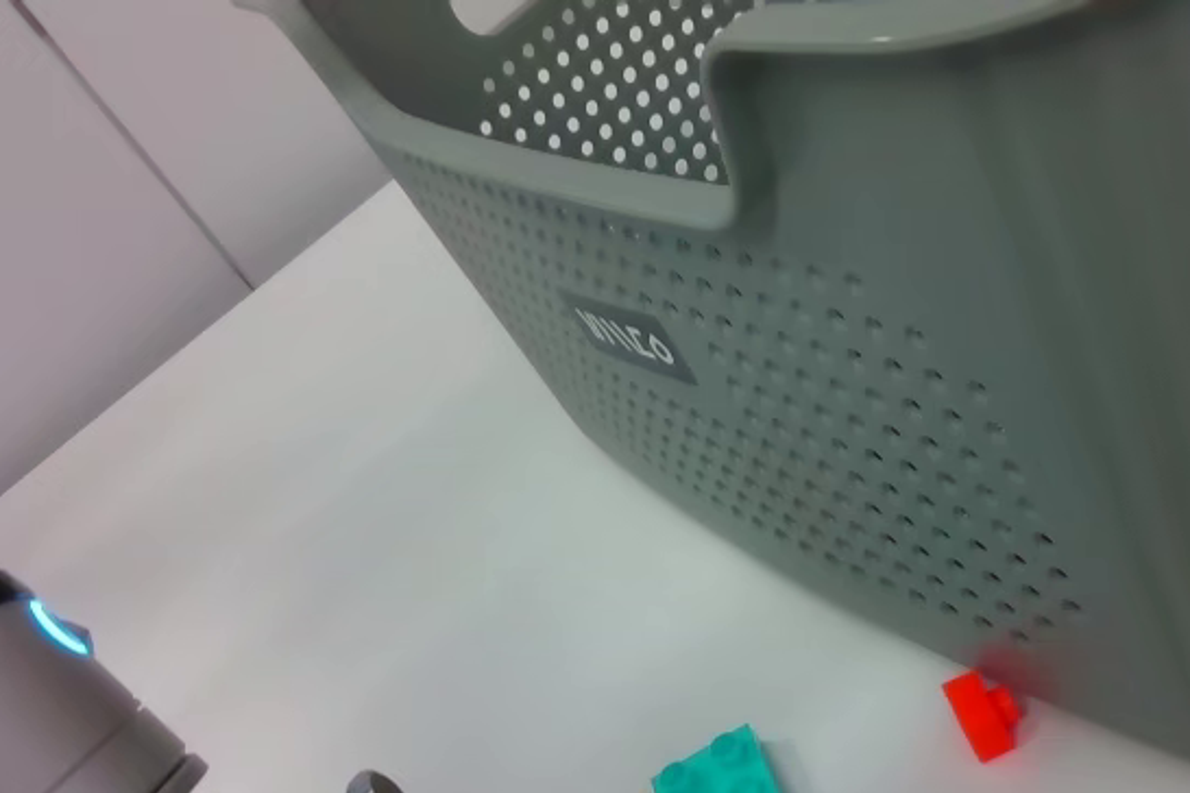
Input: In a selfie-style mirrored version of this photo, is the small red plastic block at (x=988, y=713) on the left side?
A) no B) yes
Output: B)
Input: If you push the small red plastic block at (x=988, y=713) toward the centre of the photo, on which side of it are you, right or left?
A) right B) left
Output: A)
